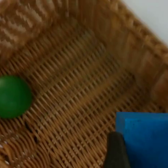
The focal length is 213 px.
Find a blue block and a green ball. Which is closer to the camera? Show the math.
Blue block: pixel (157, 140), depth ≈ 11.0 cm
Green ball: pixel (9, 96), depth ≈ 21.5 cm
Depths: 11.0 < 21.5
Closer: blue block
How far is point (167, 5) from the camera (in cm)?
27.5
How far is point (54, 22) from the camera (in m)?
0.258
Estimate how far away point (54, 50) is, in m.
0.253
